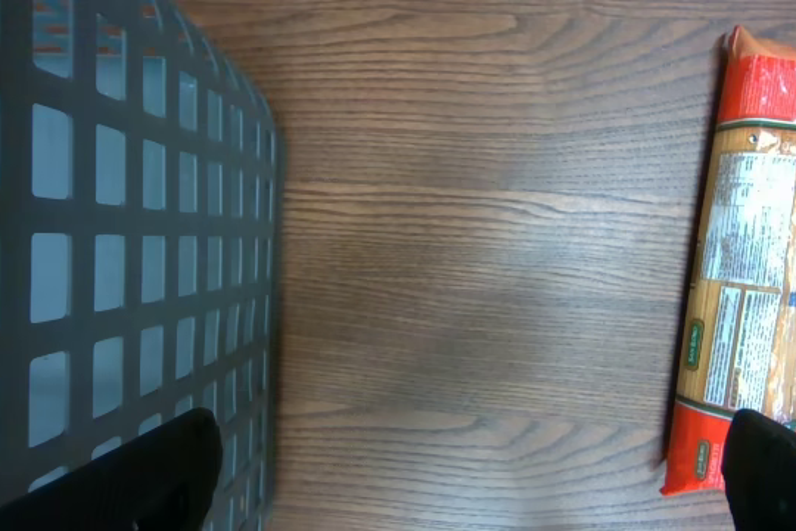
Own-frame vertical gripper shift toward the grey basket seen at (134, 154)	up
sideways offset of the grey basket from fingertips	left by 0.13 m
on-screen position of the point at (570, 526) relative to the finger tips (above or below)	below
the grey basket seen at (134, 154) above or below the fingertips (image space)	above
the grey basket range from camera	0.19 m
